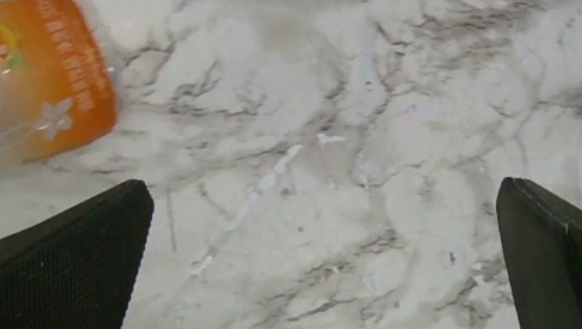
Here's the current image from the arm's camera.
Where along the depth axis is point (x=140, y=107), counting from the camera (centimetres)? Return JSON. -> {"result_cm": 29.8}
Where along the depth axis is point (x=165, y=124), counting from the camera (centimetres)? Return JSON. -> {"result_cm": 30.5}
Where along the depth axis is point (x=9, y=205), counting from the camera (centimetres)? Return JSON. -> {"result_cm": 27.4}
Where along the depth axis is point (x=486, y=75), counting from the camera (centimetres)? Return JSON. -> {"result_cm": 41.6}
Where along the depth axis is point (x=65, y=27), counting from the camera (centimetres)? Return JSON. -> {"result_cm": 21.9}
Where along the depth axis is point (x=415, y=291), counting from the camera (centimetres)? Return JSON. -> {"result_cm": 39.4}
